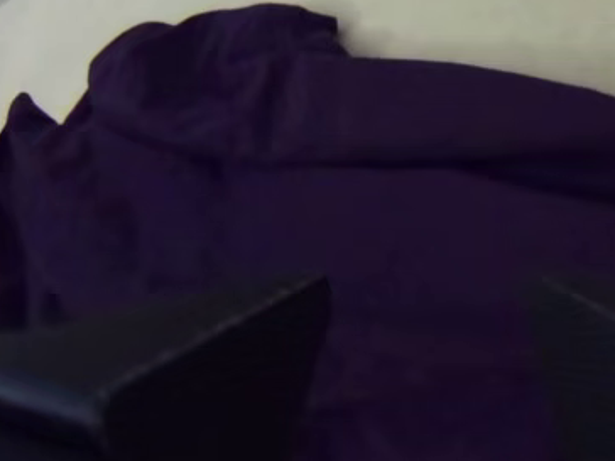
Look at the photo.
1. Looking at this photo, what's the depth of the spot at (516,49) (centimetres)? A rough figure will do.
26cm
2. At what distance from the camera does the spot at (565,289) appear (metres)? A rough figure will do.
0.08m
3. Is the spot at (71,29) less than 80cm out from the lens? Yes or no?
Yes
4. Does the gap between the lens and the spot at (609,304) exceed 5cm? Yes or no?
Yes
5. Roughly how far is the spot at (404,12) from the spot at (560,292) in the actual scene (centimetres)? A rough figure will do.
26cm
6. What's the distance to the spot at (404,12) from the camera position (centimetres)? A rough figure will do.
31cm
